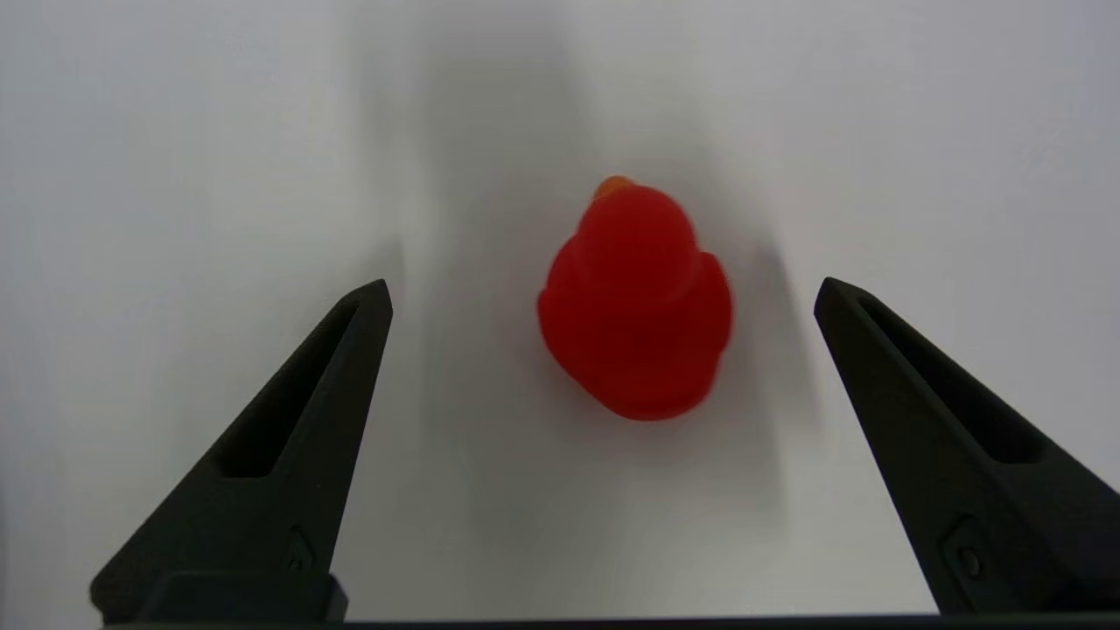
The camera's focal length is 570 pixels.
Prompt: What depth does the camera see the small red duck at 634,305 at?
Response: Approx. 116 millimeters

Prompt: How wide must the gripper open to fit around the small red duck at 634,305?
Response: Approx. 44 millimeters

